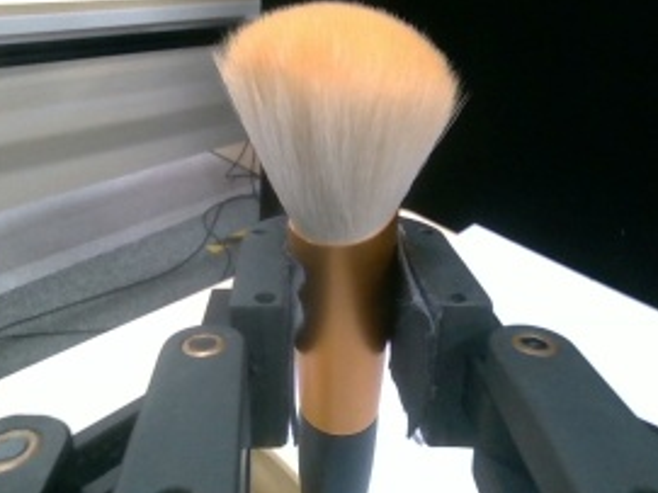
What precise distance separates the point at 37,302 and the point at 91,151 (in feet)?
1.426

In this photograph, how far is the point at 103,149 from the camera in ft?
4.574

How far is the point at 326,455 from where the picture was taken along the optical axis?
0.409ft

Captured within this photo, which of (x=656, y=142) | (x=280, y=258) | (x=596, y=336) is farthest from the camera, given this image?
(x=656, y=142)

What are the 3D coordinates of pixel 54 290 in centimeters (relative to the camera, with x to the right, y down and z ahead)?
(-77.3, 12.3, 142.4)

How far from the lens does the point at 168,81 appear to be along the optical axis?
146.8 centimetres

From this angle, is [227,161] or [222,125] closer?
[222,125]

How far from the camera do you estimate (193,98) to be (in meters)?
1.560

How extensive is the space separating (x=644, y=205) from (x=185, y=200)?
1.391m

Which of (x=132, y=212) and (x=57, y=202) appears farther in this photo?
(x=132, y=212)

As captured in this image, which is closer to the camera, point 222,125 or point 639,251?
point 639,251

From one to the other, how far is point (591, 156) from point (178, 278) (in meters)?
1.117

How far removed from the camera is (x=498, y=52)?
1.141 meters

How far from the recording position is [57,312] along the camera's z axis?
4.449ft

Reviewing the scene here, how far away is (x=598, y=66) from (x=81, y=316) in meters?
1.327

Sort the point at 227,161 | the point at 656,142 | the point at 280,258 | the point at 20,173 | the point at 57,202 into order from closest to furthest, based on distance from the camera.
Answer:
the point at 280,258 < the point at 656,142 < the point at 20,173 < the point at 57,202 < the point at 227,161

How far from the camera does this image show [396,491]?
0.992 feet

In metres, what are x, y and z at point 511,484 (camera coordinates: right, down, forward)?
(0.023, 0.031, 0.070)

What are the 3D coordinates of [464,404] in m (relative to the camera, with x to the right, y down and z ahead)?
(0.020, 0.024, 0.082)

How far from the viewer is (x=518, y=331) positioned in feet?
0.253

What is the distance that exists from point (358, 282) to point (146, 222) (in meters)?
1.762

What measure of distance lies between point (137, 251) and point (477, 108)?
3.576 feet

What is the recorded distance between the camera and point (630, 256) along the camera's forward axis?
3.620 ft
